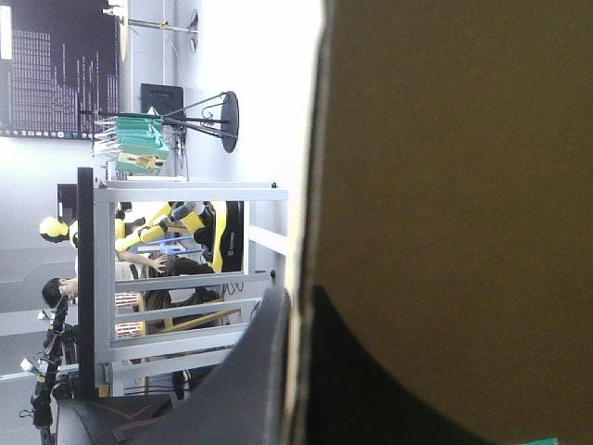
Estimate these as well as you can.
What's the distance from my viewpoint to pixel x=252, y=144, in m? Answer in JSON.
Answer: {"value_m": 3.369}
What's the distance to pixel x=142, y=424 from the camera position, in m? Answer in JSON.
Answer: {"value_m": 1.466}
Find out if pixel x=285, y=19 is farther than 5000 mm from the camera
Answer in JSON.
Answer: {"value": false}
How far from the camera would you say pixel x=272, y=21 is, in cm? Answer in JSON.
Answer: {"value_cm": 302.5}
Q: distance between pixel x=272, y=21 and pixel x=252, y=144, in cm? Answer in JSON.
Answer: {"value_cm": 85.1}
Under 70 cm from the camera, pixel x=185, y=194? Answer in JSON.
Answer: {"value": false}
